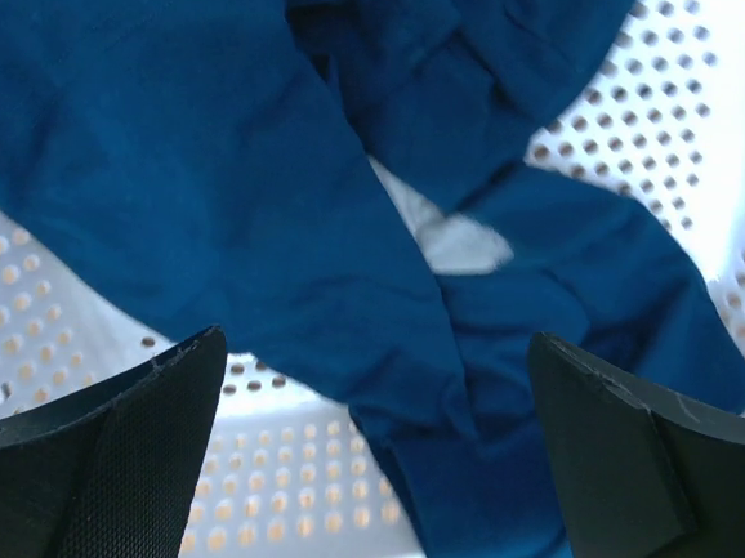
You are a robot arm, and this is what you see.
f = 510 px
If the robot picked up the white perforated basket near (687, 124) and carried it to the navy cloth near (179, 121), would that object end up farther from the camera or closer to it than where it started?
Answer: closer
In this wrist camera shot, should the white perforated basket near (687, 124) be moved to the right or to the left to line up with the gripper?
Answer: left
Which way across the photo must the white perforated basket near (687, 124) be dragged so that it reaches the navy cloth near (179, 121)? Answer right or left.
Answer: left
